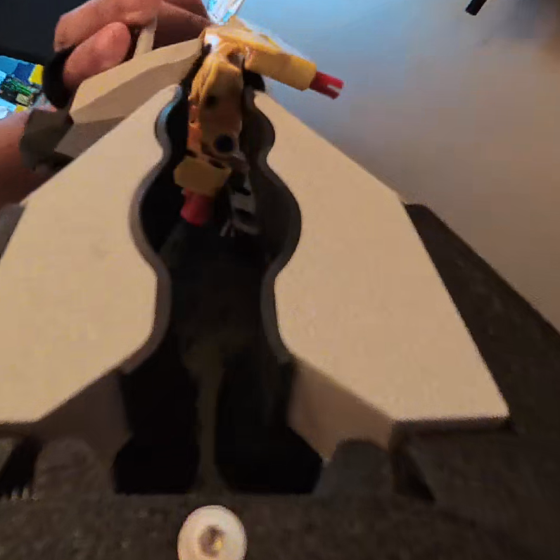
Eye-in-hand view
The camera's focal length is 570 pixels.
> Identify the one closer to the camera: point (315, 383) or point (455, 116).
Point (315, 383) is nearer the lens.
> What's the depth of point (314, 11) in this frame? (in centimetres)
Approximately 34.0 centimetres.
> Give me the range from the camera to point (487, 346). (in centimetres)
About 7.8 centimetres.
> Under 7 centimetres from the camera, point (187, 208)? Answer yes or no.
no
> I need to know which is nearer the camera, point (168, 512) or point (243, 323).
It's point (168, 512).
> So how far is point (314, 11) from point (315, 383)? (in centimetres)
Somewhere around 32.6 centimetres.
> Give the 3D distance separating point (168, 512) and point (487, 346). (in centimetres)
The distance is about 4.4 centimetres.
